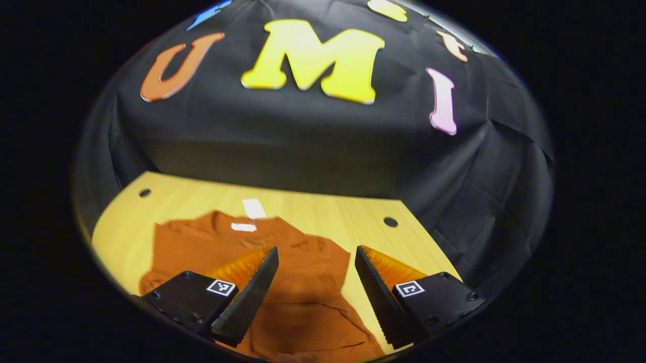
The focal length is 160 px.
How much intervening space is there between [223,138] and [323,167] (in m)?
0.31

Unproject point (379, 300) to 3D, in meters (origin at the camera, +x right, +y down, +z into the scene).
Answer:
(0.036, 0.080, 0.070)

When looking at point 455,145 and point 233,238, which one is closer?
point 233,238

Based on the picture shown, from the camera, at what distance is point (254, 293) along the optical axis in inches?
2.91

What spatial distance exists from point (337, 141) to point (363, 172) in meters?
0.15

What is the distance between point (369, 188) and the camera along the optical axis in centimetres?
55.3

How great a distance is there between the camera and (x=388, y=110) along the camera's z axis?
0.39 m

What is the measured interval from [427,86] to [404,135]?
0.23 meters

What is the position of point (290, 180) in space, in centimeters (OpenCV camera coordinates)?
(-9.5, -1.5, 49.4)

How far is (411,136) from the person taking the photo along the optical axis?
45.1 cm

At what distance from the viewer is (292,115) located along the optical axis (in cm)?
37.7

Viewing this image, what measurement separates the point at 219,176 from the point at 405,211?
0.68m

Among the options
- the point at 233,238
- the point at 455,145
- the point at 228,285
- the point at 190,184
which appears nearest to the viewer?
the point at 228,285

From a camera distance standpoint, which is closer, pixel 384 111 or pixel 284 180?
pixel 384 111

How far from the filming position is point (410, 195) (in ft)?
2.00

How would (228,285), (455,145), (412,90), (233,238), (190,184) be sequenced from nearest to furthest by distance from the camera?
(228,285) → (233,238) → (412,90) → (190,184) → (455,145)

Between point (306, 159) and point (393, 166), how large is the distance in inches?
11.68

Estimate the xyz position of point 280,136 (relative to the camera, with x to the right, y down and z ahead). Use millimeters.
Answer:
(-108, -146, 406)

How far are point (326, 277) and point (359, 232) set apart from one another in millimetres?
193

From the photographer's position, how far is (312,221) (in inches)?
16.21

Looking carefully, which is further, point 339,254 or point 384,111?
point 384,111

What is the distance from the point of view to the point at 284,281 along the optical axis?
0.22 metres

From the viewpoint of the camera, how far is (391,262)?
0.342ft
